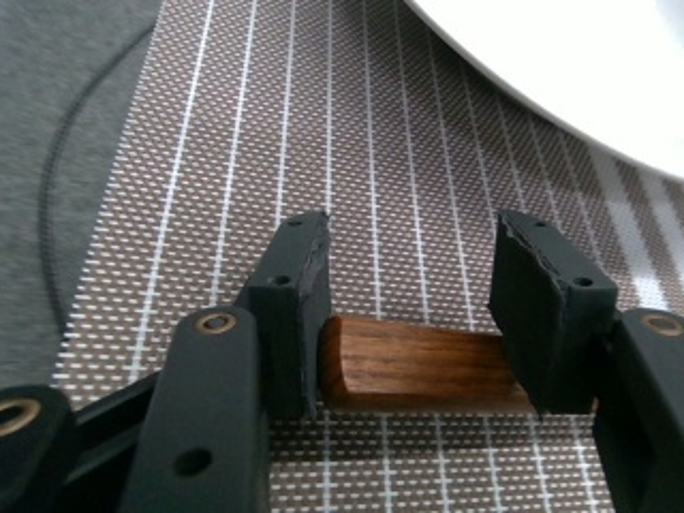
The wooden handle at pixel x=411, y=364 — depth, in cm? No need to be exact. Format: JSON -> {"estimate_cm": 9}
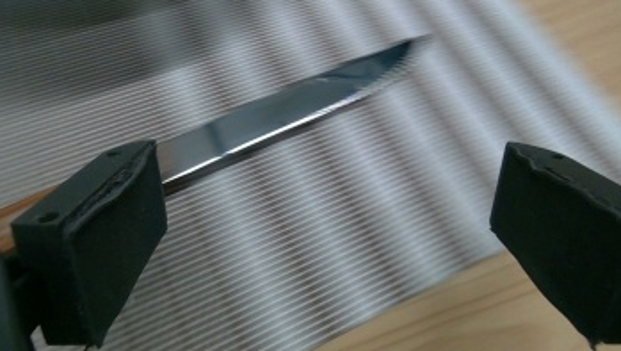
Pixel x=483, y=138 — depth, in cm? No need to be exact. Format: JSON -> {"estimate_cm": 14}
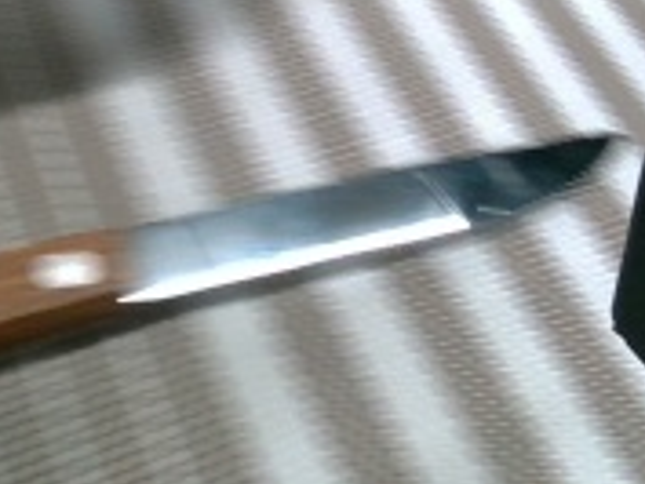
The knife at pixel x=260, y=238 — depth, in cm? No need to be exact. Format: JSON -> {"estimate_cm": 14}
